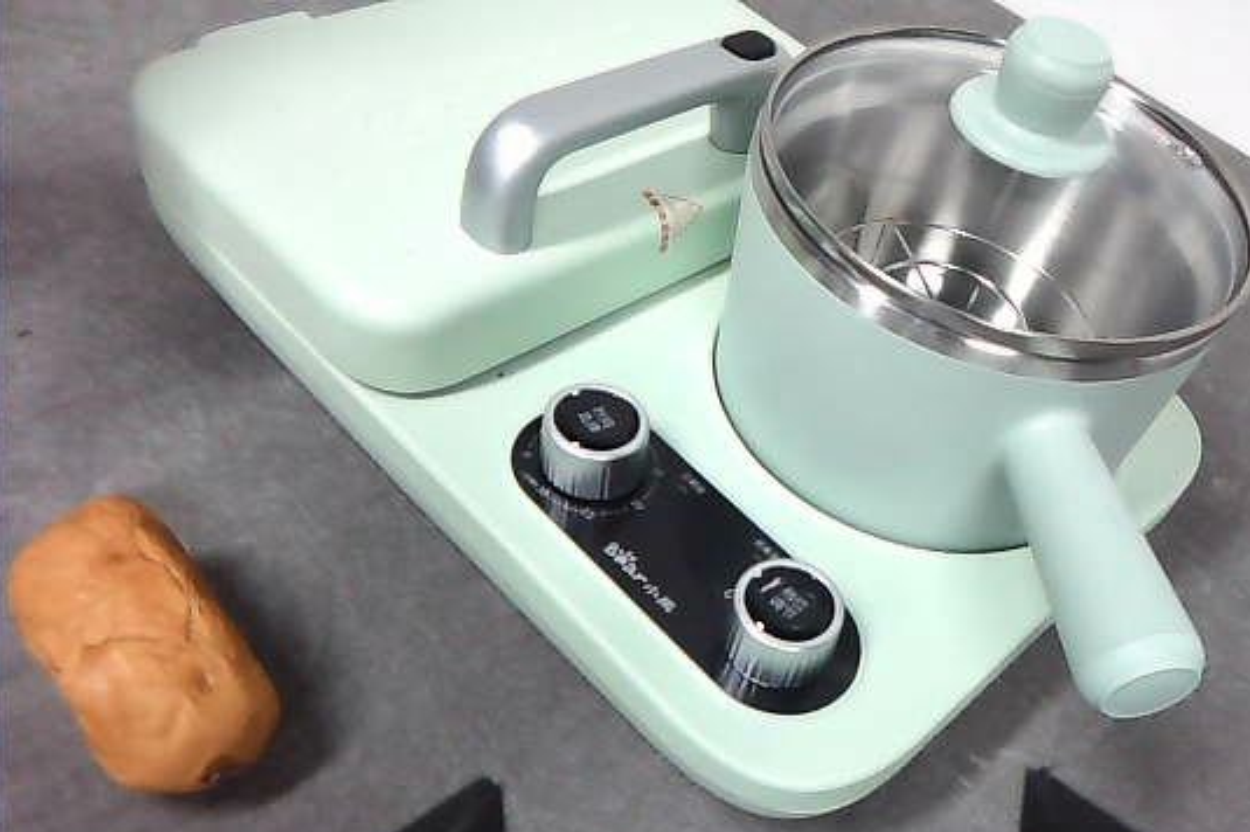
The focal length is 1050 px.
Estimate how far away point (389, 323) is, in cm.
32.3
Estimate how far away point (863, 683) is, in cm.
31.2
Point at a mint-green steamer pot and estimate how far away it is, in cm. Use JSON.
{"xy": [928, 405], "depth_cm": 29.8}
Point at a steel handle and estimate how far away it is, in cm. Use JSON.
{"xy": [599, 129], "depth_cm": 33.8}
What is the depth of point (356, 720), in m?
0.333
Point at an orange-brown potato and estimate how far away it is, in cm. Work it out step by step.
Location: (143, 643)
Endpoints: (61, 517), (218, 777)
Span in the image = √((218 - 61)² + (777 - 517)²) = 304 px
Physical span ≈ 9.1 cm
Depth = focal length · physical span / span in the image = 1050 · 9.1 / 304 = 31.4 cm
